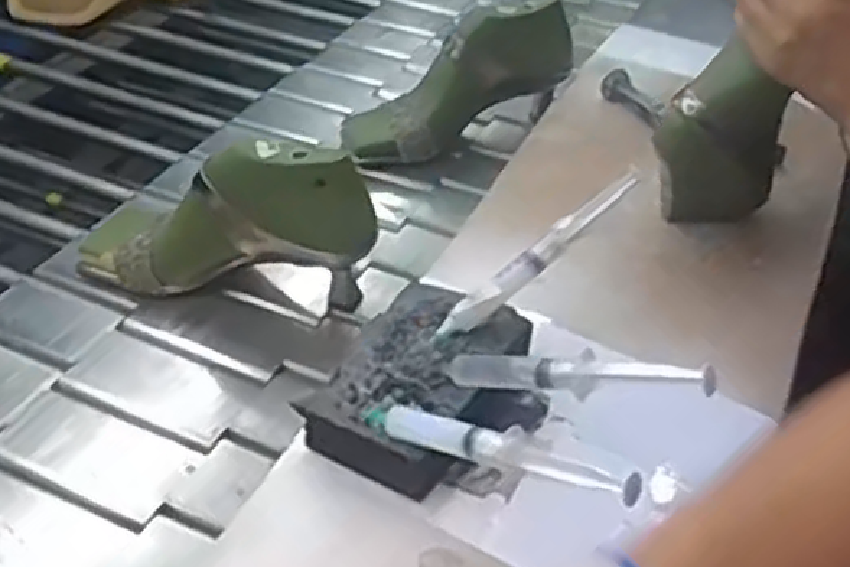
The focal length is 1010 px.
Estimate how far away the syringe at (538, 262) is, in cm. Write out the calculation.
Endpoints: (442, 337), (639, 169)
Real span ≈ 15.8 cm
Apparent span = √((639 − 442)² + (337 − 169)²) = 259 px
Depth = focal length × real span / apparent span = 1010 × 15.8 / 259 = 61.6 cm
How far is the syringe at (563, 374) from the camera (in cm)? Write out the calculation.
Endpoints: (445, 369), (716, 378)
Real span ≈ 14.2 cm
Apparent span = √((716 − 445)² + (378 − 369)²) = 271 px
Depth = focal length × real span / apparent span = 1010 × 14.2 / 271 = 52.9 cm
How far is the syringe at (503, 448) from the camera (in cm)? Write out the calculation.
Endpoints: (374, 411), (643, 486)
Real span ≈ 13.8 cm
Apparent span = √((643 − 374)² + (486 − 411)²) = 279 px
Depth = focal length × real span / apparent span = 1010 × 13.8 / 279 = 50.0 cm
